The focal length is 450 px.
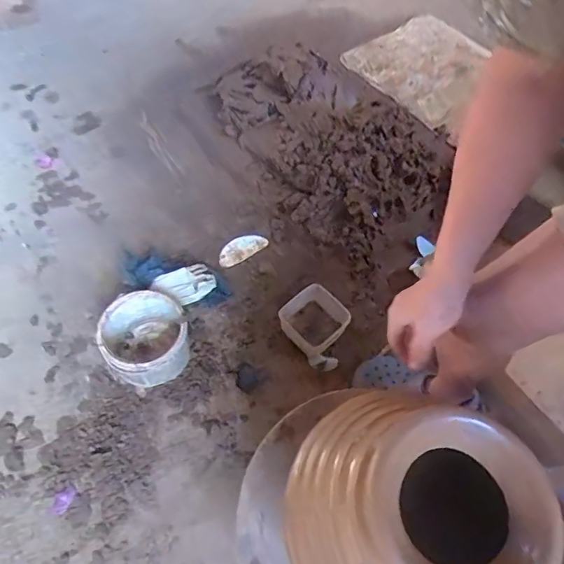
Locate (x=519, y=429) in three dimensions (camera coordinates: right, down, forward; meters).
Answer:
(0.494, 0.308, 0.938)

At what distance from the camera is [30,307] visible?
1130 mm

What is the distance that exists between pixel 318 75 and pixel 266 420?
1.026 metres

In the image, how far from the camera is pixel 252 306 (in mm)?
1143

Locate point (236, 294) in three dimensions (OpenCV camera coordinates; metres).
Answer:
(-0.117, 0.031, 1.146)

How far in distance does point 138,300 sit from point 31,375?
288mm

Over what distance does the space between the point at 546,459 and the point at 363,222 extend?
0.663 meters

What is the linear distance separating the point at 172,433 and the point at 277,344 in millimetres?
318

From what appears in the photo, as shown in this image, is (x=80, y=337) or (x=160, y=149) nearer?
(x=80, y=337)

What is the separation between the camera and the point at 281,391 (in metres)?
1.052

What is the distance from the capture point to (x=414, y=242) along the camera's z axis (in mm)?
1242

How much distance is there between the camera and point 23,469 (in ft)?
2.988

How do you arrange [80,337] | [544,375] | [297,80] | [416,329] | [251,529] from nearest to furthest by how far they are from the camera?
1. [416,329]
2. [251,529]
3. [544,375]
4. [80,337]
5. [297,80]

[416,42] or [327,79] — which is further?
[416,42]

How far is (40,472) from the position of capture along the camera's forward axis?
35.91 inches

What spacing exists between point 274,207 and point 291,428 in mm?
702

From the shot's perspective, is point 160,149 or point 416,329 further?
point 160,149

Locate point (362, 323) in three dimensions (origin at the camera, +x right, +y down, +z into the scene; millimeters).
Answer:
(214, 110, 1195)

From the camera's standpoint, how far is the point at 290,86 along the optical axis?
1.352 m

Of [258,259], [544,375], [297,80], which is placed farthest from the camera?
[297,80]

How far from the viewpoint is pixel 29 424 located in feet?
3.149

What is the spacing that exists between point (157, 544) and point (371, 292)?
76.0 centimetres

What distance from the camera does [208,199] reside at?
126.9 centimetres
